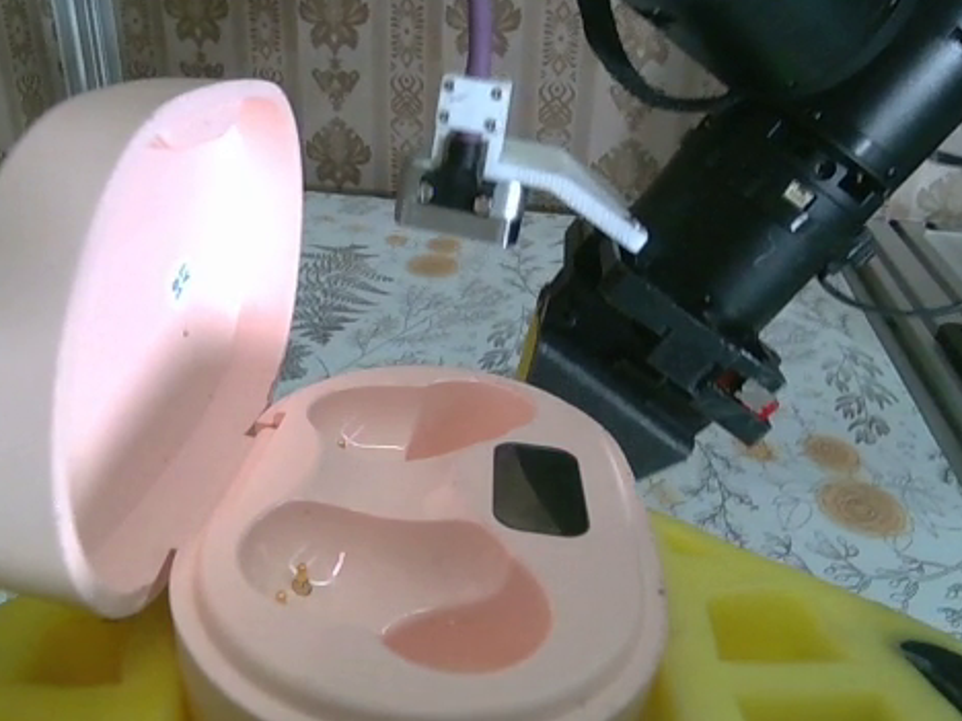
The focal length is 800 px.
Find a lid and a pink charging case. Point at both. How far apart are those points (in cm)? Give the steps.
Lid: at (120, 327), depth ≈ 6.8 cm
Pink charging case: at (401, 557), depth ≈ 6.7 cm
Gap in the image plane ≈ 3.1 cm
Depth gap = 6.8 - 6.7 = 0.1 cm
Straight-line distance = sqrt(gap in the image plane^2 + depth gap^2) = sqrt(3.1^2 + 0.1^2) = 3.1 cm
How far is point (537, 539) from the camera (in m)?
0.066
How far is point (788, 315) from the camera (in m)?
0.545
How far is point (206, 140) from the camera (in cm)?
8.0
